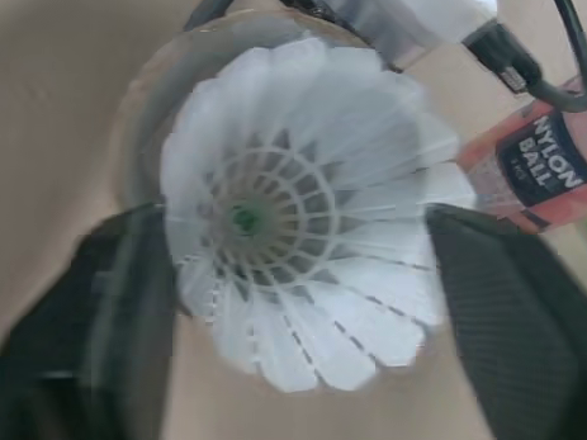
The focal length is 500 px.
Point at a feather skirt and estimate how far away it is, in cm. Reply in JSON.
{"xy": [293, 212], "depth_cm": 12.9}
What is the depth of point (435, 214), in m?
0.095
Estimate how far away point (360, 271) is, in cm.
12.2
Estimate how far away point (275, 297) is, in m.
0.118
